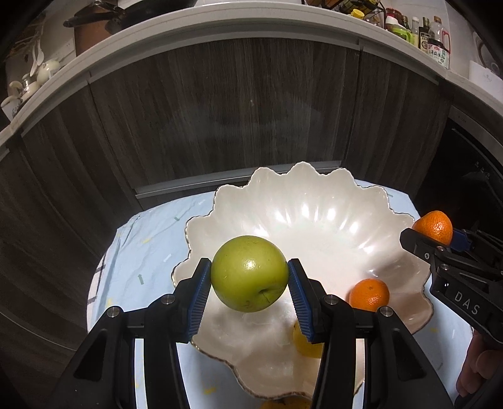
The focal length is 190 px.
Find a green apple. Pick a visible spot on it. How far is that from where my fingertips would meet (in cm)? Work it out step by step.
Where the fingertips would meet: pixel (248, 264), depth ~ 13.1 cm
Green apple: pixel (248, 267), depth ~ 9.6 cm
Forward = object depth - fingertip depth = 9.6 - 13.1 = -3.5 cm
Right of the fingertips ~ 0.0 cm
Down from the fingertips ~ -0.8 cm
Distance = sqrt(forward**2 + right**2 + down**2) = sqrt((-3.5)**2 + 0.0**2 + (-0.8)**2) = 3.6 cm
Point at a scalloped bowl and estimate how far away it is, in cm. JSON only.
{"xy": [341, 227], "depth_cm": 25.2}
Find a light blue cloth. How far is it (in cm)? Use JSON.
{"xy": [147, 247], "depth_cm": 25.9}
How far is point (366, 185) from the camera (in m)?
0.32
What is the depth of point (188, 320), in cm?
6.5
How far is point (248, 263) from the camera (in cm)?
9.7
